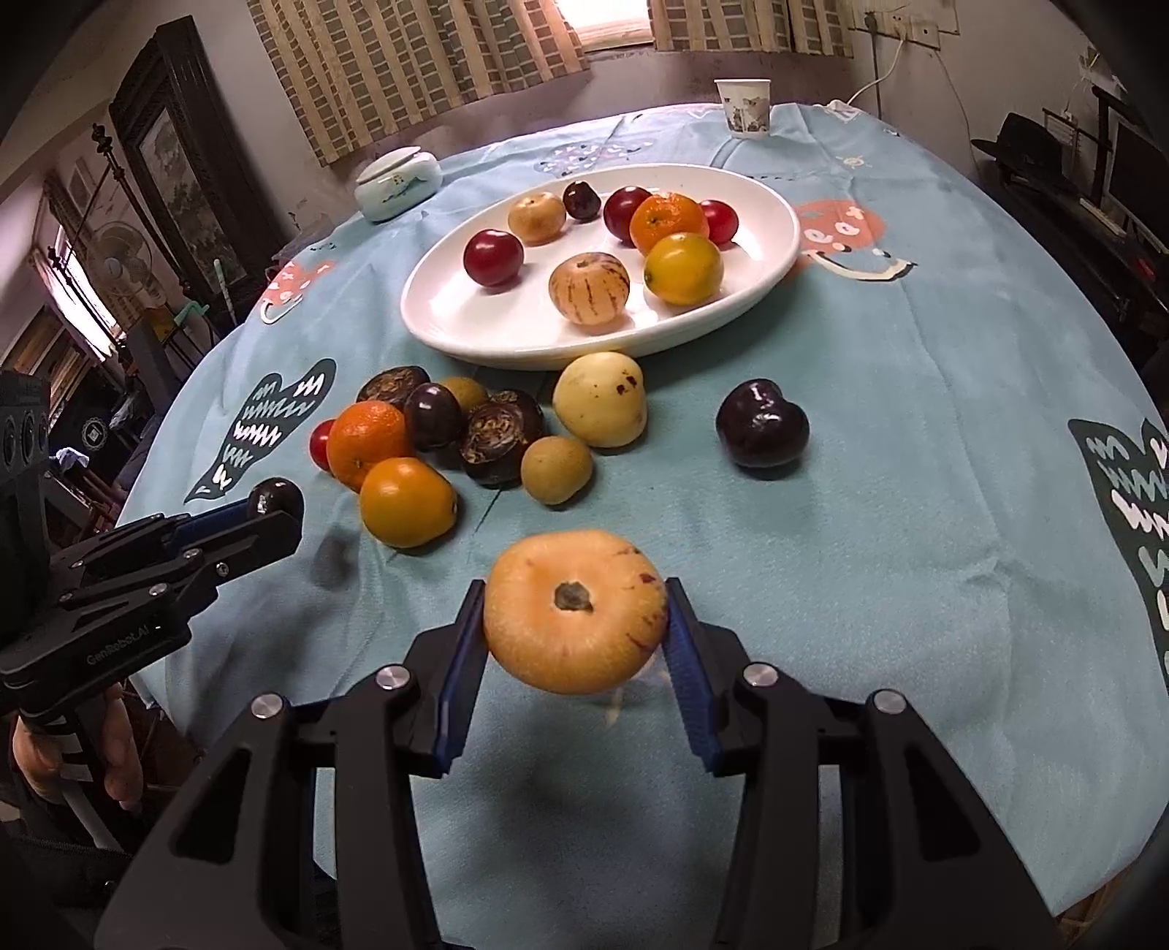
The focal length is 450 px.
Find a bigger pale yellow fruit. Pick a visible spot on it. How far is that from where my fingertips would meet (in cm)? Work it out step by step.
Where the fingertips would meet: pixel (582, 601), depth ≈ 12.9 cm
Bigger pale yellow fruit: pixel (598, 397), depth ≈ 16.6 cm
Ahead = object depth - fingertip depth = 16.6 - 12.9 = 3.7 cm
Right of the fingertips ≈ 0.6 cm
Down from the fingertips ≈ -6.7 cm
Straight-line distance = sqrt(ahead^2 + right^2 + down^2) = sqrt(3.7^2 + 0.6^2 + (-6.7)^2) = 7.7 cm
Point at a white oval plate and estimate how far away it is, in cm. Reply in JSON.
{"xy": [513, 328], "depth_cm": 24.9}
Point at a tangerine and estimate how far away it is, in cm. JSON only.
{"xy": [367, 433], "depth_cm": 18.5}
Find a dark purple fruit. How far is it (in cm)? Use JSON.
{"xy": [765, 430], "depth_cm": 14.8}
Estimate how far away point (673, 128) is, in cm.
47.4
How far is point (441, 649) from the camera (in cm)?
8.8
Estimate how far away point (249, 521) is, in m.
0.143
